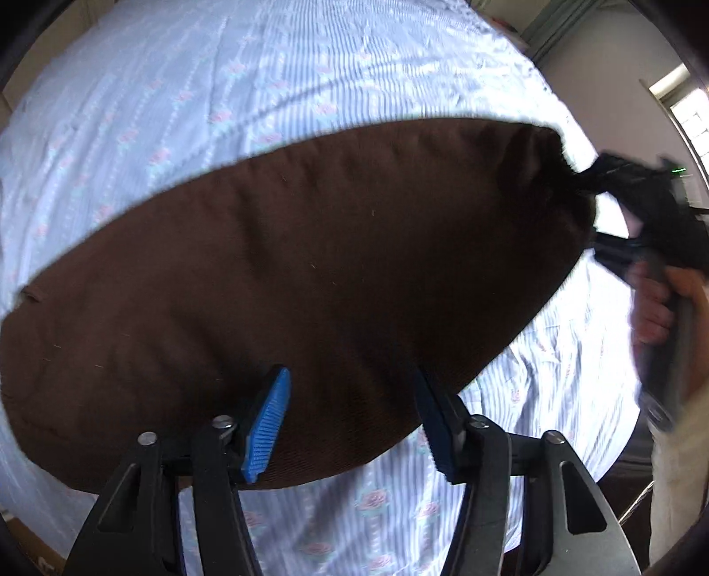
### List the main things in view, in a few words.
Brown cloth, floral bedding, black grippers, hand, window

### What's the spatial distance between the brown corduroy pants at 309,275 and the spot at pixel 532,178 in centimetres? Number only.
18.9

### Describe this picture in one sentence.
A piece of dark brown cloth lies on a bed with a blue striped floral cover, while a hand on the right holds a black gripper at the cloth's edge.

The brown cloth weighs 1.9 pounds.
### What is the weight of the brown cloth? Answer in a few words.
1.9 pounds

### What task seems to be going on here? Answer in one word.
Folding

